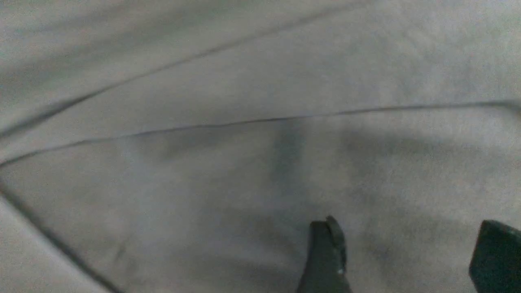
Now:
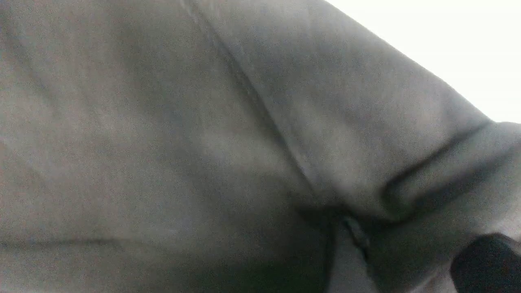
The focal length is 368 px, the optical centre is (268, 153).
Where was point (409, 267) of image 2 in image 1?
out of view
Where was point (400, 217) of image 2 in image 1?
out of view
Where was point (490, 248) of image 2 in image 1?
on the gripper
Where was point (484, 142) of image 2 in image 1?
out of view
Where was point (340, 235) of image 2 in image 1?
on the gripper
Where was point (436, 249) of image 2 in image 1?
out of view
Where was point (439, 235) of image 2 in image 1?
out of view
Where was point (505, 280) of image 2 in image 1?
on the gripper
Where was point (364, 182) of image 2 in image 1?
out of view
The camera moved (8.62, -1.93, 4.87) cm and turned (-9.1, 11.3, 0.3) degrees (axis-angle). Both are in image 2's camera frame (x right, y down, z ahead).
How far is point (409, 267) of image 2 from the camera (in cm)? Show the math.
Match in image 1: out of view, so can't triangulate
Depth ≈ 12.3 cm
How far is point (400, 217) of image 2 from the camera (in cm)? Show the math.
Match in image 1: out of view, so can't triangulate
Depth ≈ 12.9 cm
